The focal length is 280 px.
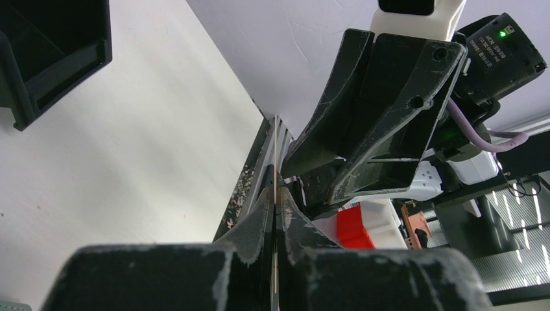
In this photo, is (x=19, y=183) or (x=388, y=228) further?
(x=388, y=228)

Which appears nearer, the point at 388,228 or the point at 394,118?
the point at 394,118

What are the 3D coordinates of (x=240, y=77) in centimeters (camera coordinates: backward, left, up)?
(-69.1, 9.5, 19.5)

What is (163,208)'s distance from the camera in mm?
305

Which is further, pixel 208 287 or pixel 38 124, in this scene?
pixel 38 124

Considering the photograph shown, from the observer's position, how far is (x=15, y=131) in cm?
21.1

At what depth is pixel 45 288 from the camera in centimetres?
19.2

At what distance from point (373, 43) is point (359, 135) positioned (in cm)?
6.8

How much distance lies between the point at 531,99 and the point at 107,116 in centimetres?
82.5

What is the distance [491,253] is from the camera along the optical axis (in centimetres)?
360.4

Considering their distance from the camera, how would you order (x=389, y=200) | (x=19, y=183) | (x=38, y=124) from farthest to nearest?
(x=389, y=200) > (x=38, y=124) > (x=19, y=183)

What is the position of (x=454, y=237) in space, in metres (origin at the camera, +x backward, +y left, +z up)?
(-3.848, -2.431, -1.125)

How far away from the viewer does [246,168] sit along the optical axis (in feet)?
1.628

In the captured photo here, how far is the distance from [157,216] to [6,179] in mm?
126

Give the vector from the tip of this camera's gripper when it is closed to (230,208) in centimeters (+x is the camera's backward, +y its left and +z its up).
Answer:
(-26.4, 7.0, -5.8)

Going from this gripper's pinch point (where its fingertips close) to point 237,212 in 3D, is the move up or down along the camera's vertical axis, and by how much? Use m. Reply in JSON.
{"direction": "down", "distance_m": 0.066}

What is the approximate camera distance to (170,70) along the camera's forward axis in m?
0.409

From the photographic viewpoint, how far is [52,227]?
8.21 inches

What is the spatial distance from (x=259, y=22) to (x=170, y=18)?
213 mm

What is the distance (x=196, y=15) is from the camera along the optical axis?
56.6cm

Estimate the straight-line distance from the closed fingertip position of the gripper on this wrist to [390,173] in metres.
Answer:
0.096

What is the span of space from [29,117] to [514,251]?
4787mm

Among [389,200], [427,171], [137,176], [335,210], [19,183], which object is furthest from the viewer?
[389,200]

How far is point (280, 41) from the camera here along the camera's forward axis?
629 millimetres

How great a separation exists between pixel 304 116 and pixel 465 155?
1.533ft

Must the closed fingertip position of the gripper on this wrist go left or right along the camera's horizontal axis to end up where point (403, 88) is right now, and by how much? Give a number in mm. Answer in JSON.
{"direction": "right", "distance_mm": 80}

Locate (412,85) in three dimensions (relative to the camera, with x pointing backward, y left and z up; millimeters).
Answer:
(-175, -83, 45)
